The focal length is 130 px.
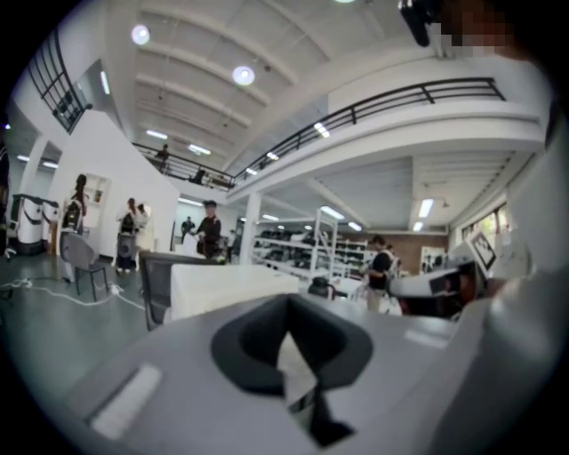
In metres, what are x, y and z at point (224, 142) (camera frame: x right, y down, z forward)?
(-3.232, -4.538, 6.015)

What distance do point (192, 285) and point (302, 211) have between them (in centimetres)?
502.7

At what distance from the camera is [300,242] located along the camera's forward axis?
7.291 feet

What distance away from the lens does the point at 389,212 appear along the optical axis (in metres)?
4.007

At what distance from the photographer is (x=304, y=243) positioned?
2.104 metres

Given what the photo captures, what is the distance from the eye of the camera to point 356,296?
2577mm

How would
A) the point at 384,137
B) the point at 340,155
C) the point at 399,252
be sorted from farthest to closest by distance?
the point at 399,252
the point at 340,155
the point at 384,137

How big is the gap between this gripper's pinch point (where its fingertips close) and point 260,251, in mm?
2953

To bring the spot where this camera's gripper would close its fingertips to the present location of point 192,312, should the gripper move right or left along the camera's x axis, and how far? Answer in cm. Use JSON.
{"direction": "left", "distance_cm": 21.3}

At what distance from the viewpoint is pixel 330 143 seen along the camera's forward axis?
1.704 m

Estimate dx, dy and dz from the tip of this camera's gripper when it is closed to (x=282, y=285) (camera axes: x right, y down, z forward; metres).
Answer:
(-0.020, 0.153, 0.348)

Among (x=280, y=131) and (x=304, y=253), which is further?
(x=280, y=131)

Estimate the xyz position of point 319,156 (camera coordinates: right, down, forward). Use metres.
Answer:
(0.529, -1.121, 1.919)

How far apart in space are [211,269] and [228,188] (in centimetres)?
575.8

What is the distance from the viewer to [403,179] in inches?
83.41

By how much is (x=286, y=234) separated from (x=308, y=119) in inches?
174.33

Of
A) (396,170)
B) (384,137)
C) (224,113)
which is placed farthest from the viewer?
(224,113)

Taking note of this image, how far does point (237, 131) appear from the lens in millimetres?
5290

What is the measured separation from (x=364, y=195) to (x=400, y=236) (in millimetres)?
3868

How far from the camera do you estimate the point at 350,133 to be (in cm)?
147.3

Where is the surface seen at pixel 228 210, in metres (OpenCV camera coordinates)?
(-2.731, -0.863, 6.026)

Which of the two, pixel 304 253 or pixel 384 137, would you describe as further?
pixel 304 253

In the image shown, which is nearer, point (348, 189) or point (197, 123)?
point (348, 189)

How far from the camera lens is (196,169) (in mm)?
4419

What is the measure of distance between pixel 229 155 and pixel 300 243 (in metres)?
6.828

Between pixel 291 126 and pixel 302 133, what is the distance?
2.560 metres

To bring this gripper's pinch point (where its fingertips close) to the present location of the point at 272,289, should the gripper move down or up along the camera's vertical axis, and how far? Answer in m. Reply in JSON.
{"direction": "down", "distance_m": 0.149}
